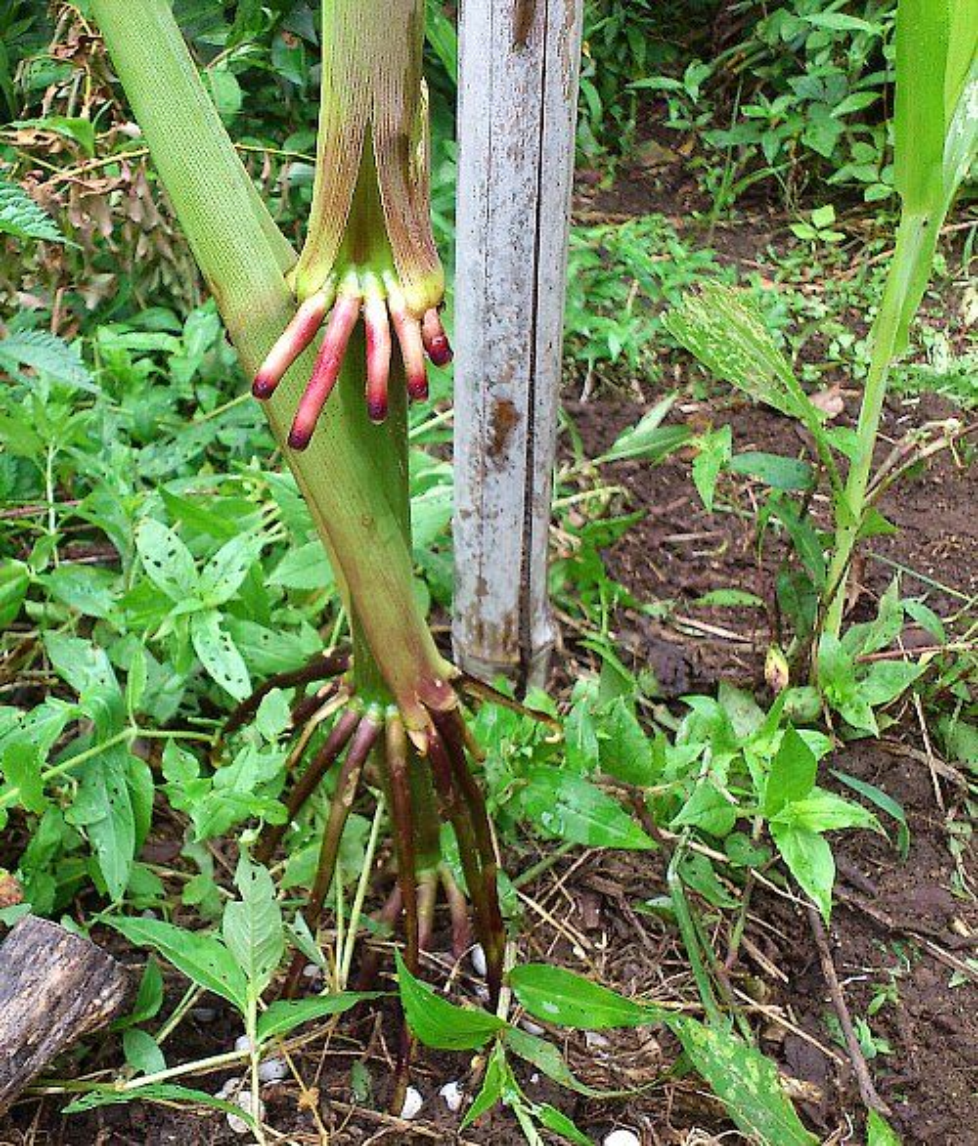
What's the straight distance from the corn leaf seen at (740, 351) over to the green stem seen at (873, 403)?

60 millimetres

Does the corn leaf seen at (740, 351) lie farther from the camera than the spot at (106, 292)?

nope

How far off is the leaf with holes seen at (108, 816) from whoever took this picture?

Approximately 663 millimetres.

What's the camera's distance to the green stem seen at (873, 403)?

Close to 720 millimetres.

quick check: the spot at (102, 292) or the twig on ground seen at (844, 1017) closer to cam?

I'd say the twig on ground seen at (844, 1017).

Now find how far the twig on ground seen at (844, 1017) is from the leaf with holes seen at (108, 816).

Around 271 millimetres, point to point.

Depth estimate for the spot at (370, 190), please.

It's about 520 millimetres away.

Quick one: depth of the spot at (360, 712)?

That's 636 millimetres.

